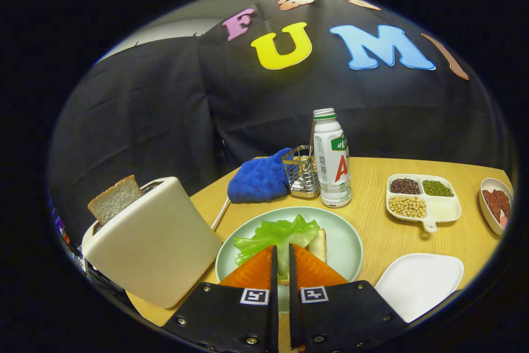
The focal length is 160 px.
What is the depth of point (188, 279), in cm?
16.8
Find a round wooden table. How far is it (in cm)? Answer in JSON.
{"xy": [381, 230], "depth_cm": 20.6}
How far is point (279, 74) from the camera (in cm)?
55.7
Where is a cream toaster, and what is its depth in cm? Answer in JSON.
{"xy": [156, 245], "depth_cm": 14.0}
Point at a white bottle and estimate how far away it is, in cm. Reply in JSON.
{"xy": [332, 162], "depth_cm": 25.5}
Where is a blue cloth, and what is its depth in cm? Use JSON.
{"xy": [258, 180], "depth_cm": 37.5}
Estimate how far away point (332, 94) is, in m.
0.511
